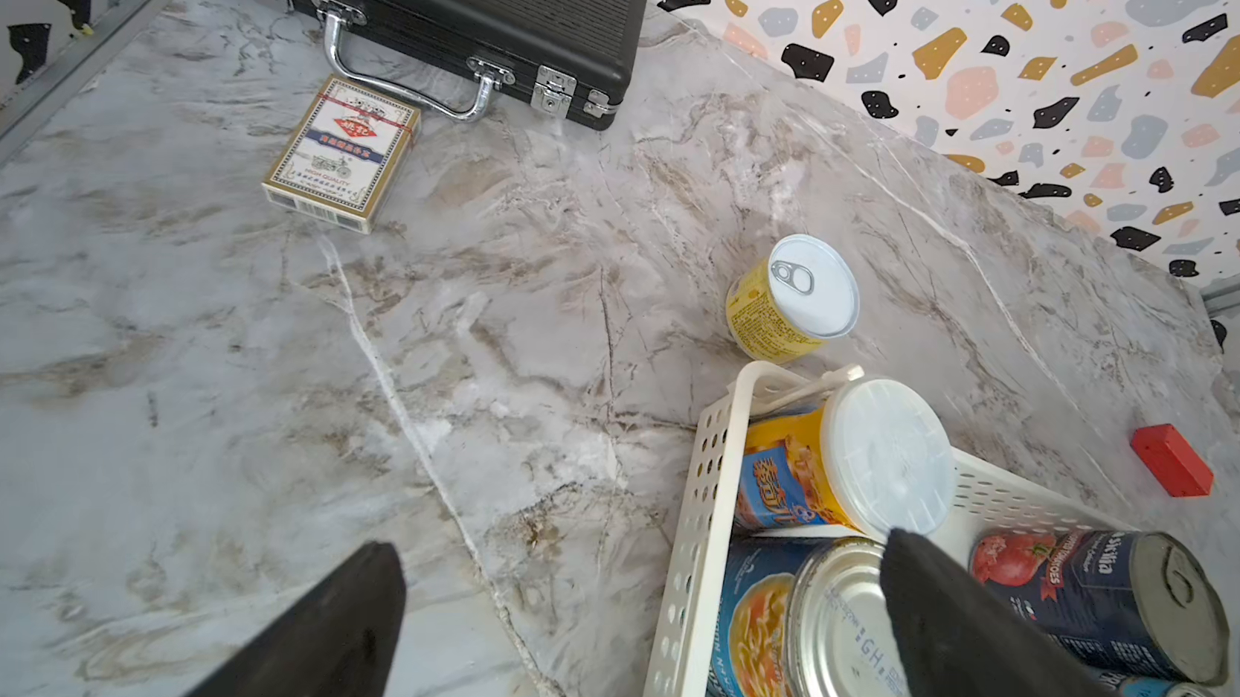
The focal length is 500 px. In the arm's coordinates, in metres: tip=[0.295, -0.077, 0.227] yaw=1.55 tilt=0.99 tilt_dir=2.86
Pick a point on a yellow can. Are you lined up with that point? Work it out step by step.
Yellow can: pixel (793, 303)
Going straight down, the gripper lands at: (500, 556)
Gap right in the image ≈ 0.168 m
Gap up in the image ≈ 0.142 m
Image right, in the arm's axes = (cos(yaw), sin(yaw)) = (cos(1.55), sin(1.55)) = (0.021, 1.000)
Image up, in the arm's axes = (-sin(yaw), cos(yaw)) = (-1.000, 0.021)
Move = gap right * image right + gap up * image up = 0.168 * (0.021, 1.000) + 0.142 * (-1.000, 0.021) = (-0.138, 0.171) m
Target = tip + move = (0.295, -0.077) + (-0.138, 0.171) = (0.157, 0.094) m
Length of the move = sqrt((-0.138)^2 + 0.171^2) = 0.220 m
Lined up (within 0.02 m)? 0.220 >= 0.02, so no
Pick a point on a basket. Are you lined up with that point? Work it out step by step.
Basket: pixel (996, 498)
Going straight down, the gripper lands at: (500, 556)
Gap right in the image ≈ 0.316 m
Gap up in the image ≈ 0.032 m
Image right, in the arm's axes = (cos(yaw), sin(yaw)) = (cos(1.55), sin(1.55)) = (0.021, 1.000)
Image up, in the arm's axes = (-sin(yaw), cos(yaw)) = (-1.000, 0.021)
Move = gap right * image right + gap up * image up = 0.316 * (0.021, 1.000) + 0.032 * (-1.000, 0.021) = (-0.025, 0.317) m
Target = tip + move = (0.295, -0.077) + (-0.025, 0.317) = (0.270, 0.240) m
Length of the move = sqrt((-0.025)^2 + 0.317^2) = 0.318 m
Lined up (within 0.02 m)? 0.318 >= 0.02, so no
